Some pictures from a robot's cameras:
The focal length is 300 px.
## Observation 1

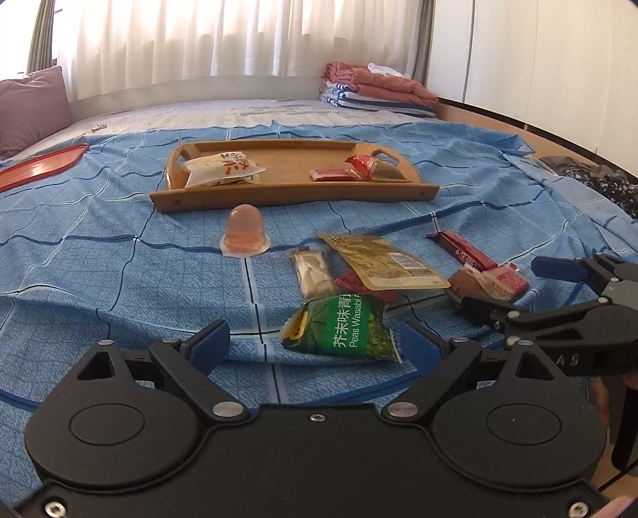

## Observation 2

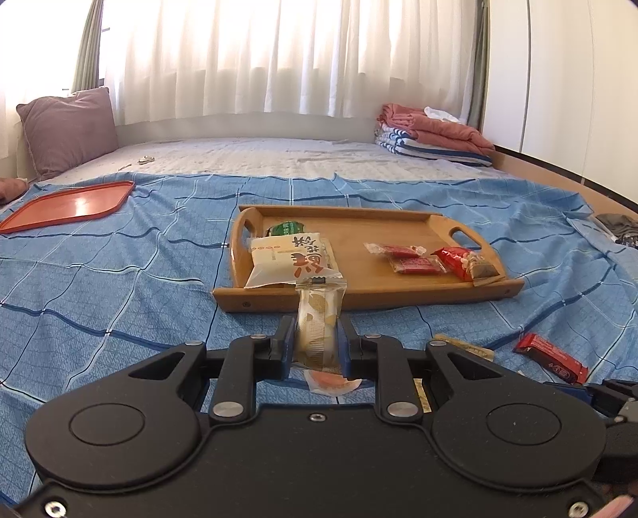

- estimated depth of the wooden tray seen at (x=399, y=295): 29.5 cm
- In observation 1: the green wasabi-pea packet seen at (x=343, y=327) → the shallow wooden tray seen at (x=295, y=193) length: 20.9 cm
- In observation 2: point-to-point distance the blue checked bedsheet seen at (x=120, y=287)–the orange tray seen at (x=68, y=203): 46.8 cm
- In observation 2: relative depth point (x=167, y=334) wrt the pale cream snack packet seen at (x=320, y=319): 8.1 cm
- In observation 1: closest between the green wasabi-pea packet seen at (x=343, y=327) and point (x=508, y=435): Point (x=508, y=435)
